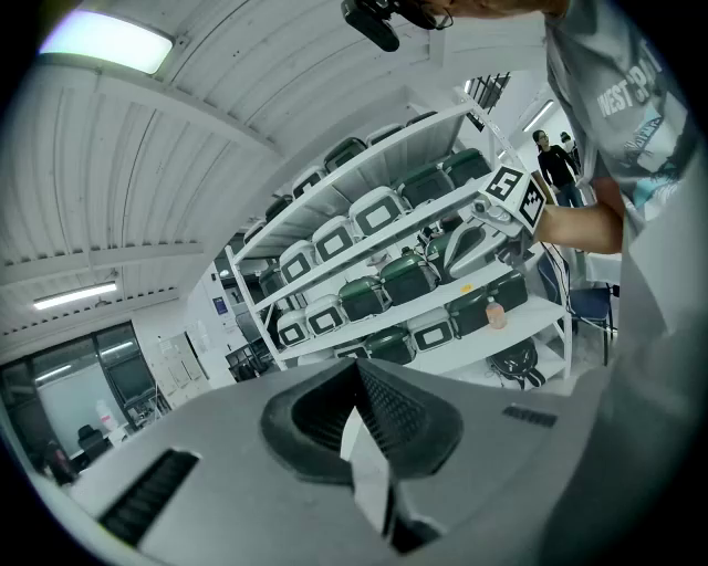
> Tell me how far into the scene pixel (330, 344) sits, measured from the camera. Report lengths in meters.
1.013
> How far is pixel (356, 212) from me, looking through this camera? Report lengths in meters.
0.903
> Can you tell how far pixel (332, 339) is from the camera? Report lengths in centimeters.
101.3
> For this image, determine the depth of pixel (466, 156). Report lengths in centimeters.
74.1
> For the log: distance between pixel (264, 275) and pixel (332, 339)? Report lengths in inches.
30.3
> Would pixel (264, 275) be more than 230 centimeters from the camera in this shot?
Nope.
